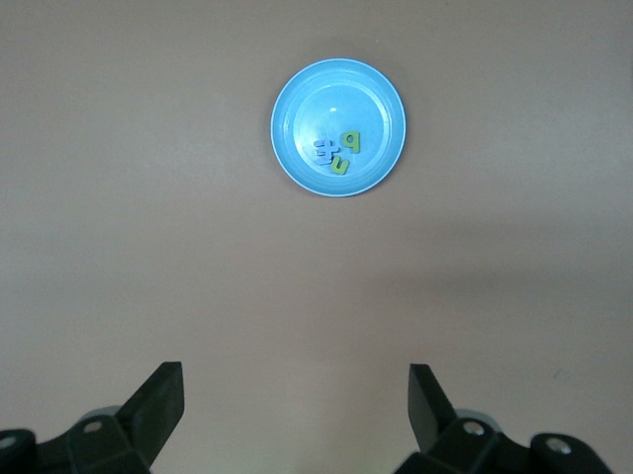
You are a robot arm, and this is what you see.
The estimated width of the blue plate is twenty centimetres.
